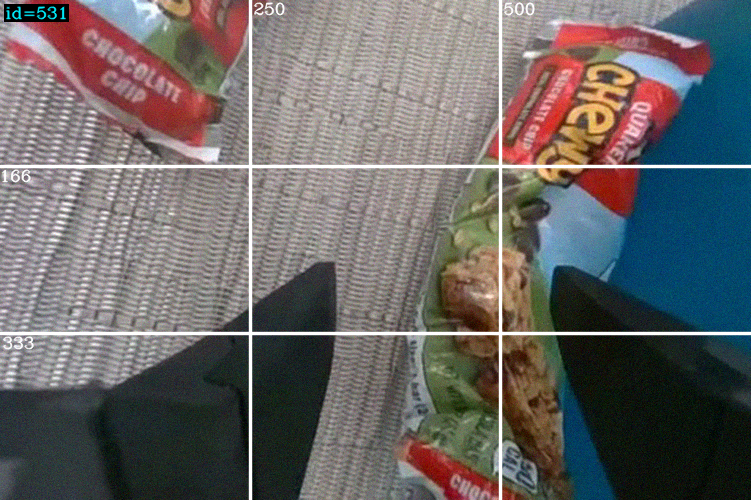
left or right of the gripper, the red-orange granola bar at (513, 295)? Right
